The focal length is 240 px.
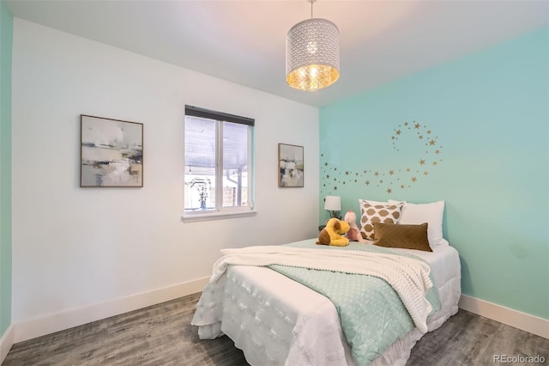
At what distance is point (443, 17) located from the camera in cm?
179

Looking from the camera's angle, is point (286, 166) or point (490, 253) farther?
point (286, 166)

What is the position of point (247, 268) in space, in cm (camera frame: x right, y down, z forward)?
(-19, 61, 171)

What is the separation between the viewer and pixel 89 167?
2.06m

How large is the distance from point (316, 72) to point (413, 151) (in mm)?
1652

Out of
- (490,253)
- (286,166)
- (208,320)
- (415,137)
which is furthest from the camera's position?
(286,166)

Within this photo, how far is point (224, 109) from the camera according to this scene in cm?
286

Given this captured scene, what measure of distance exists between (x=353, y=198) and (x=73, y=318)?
10.5ft

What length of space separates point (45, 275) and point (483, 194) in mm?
3830

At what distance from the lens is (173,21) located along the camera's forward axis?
1.84 meters

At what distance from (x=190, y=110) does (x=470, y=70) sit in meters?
2.84

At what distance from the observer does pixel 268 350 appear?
1319 millimetres

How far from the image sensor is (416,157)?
269 centimetres

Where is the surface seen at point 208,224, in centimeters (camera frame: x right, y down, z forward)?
(-76, 48, 276)

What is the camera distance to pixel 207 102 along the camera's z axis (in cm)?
274

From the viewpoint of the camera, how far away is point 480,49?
2.22 m

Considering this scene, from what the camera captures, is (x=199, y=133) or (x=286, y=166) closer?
(x=199, y=133)

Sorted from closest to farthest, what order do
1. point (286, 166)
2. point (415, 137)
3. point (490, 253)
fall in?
point (490, 253) < point (415, 137) < point (286, 166)

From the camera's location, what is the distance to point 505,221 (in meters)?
2.10

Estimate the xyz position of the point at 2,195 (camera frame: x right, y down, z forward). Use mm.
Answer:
(-1868, 85, 1642)

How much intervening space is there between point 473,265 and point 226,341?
7.70ft

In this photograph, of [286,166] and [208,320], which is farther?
[286,166]

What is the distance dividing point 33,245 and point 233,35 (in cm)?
231
